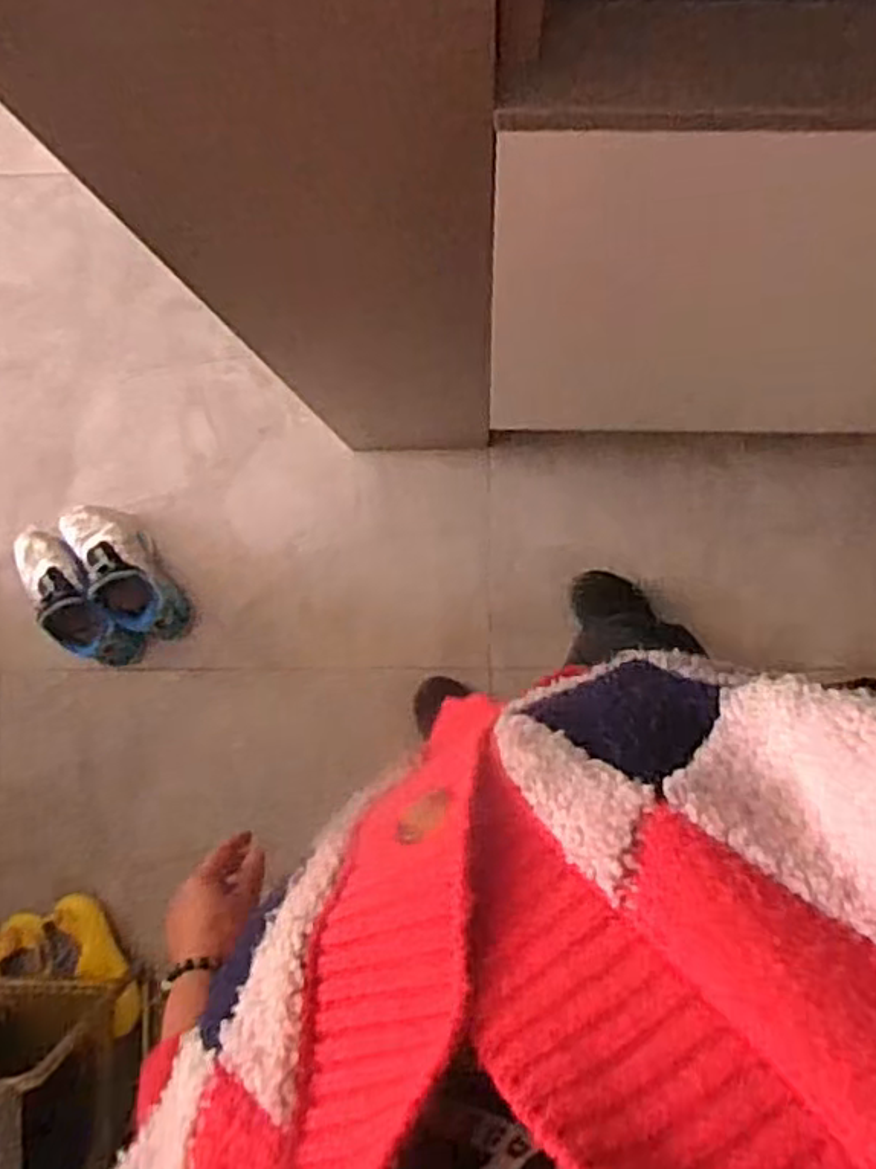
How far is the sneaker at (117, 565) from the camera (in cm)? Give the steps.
Edge pixels: (78, 506), (169, 640)
Actual size parallel to the image plane: about 25.0 cm
Size in the image = sqrt((169 - 78)^2 + (640 - 506)^2) = 162 px
Focal length: about 890 px
Depth = focal length * actual size / size in the image = 890 * 25.0 / 162 = 137.3 cm
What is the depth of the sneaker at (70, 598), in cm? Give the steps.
Edge pixels: (18, 535), (123, 666)
Actual size parallel to the image plane: about 25.9 cm
Size in the image = sqrt((123 - 18)^2 + (666 - 535)^2) = 168 px
Depth = focal length * actual size / size in the image = 890 * 25.9 / 168 = 137.2 cm
